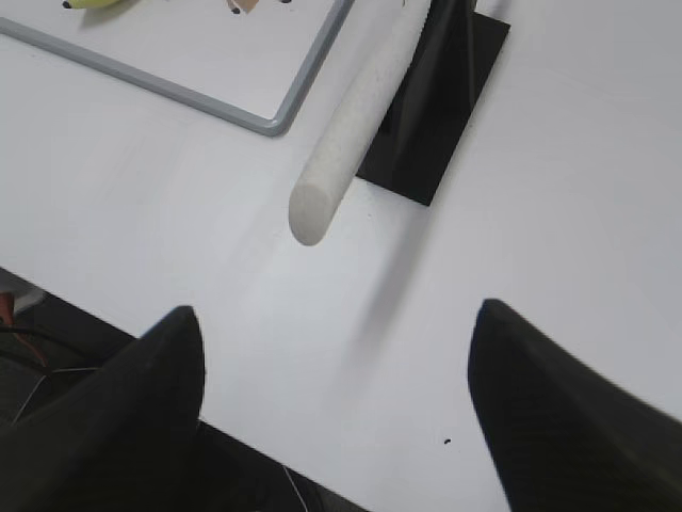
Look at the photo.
does the gripper need to shift left to line up with the black stand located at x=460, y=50
(yes/no)
Answer:
No
find the forward offset of the black stand from the fingertips along the gripper's axis
(in centimeters) Answer in a sentence.
Answer:
In the pointing direction, the distance still to close between the jaws and the black stand is 23.0 centimeters.
